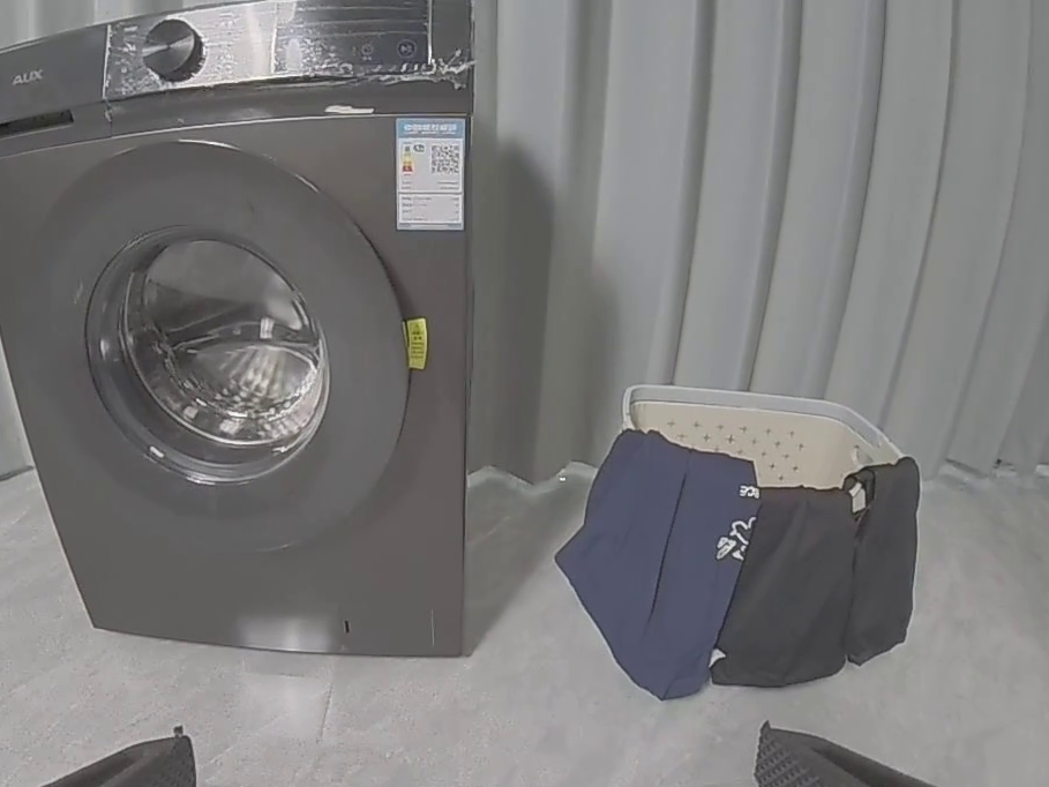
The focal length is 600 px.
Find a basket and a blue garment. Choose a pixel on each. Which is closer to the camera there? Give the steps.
Basket: at (799, 440), depth ≈ 89.0 cm
Blue garment: at (652, 563), depth ≈ 69.0 cm
Comparison: 69.0 < 89.0
Closer to the camera: blue garment
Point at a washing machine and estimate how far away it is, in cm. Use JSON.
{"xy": [222, 200], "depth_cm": 54.6}
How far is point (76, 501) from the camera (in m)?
0.73
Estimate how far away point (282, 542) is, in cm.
70.0
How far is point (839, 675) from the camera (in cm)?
79.1
